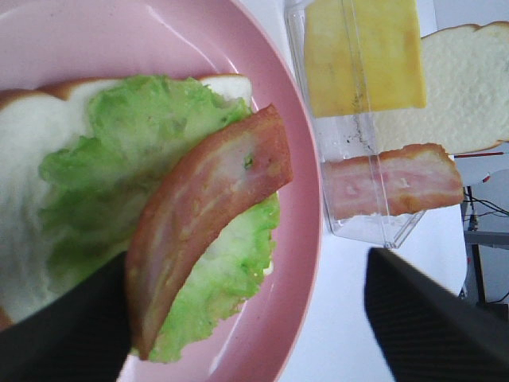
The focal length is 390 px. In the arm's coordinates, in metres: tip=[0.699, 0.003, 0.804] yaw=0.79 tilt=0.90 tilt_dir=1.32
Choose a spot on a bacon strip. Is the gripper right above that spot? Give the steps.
Bacon strip: pixel (239, 165)
Going straight down, the gripper lands at: (199, 265)
Error right in the image ≈ 0.026 m
Error up in the image ≈ 0.037 m
Image right, in the arm's axes = (cos(yaw), sin(yaw)) = (cos(0.79), sin(0.79)) = (0.704, 0.710)
Image up, in the arm's axes = (-sin(yaw), cos(yaw)) = (-0.710, 0.704)
Move = error right · image right + error up · image up = 0.026 · (0.704, 0.710) + 0.037 · (-0.710, 0.704) = (-0.008, 0.045) m
New position = tip + move = (0.699, 0.003) + (-0.008, 0.045) = (0.691, 0.048) m
Length of the move = √((-0.008)² + 0.045²) = 0.046 m
Lined up (within 0.02 m)? 0.046 ≥ 0.02, so no
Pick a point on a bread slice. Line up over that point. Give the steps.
Bread slice: pixel (464, 118)
Going straight down, the gripper lands at: (199, 265)
Error right in the image ≈ 0.260 m
Error up in the image ≈ 0.087 m
Image right, in the arm's axes = (cos(yaw), sin(yaw)) = (cos(0.79), sin(0.79)) = (0.704, 0.710)
Image up, in the arm's axes = (-sin(yaw), cos(yaw)) = (-0.710, 0.704)
Move = error right · image right + error up · image up = 0.260 · (0.704, 0.710) + 0.087 · (-0.710, 0.704) = (0.121, 0.246) m
New position = tip + move = (0.699, 0.003) + (0.121, 0.246) = (0.820, 0.249) m
Length of the move = √(0.121² + 0.246²) = 0.274 m
Lined up already (within 0.02 m)? 0.274 ≥ 0.02, so no
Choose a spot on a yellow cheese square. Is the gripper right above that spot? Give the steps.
Yellow cheese square: pixel (367, 71)
Going straight down, the gripper lands at: (199, 265)
Error right in the image ≈ 0.139 m
Error up in the image ≈ 0.103 m
Image right, in the arm's axes = (cos(yaw), sin(yaw)) = (cos(0.79), sin(0.79)) = (0.704, 0.710)
Image up, in the arm's axes = (-sin(yaw), cos(yaw)) = (-0.710, 0.704)
Move = error right · image right + error up · image up = 0.139 · (0.704, 0.710) + 0.103 · (-0.710, 0.704) = (0.025, 0.171) m
New position = tip + move = (0.699, 0.003) + (0.025, 0.171) = (0.724, 0.174) m
Length of the move = √(0.025² + 0.171²) = 0.173 m
Lined up (within 0.02 m)? 0.173 ≥ 0.02, so no
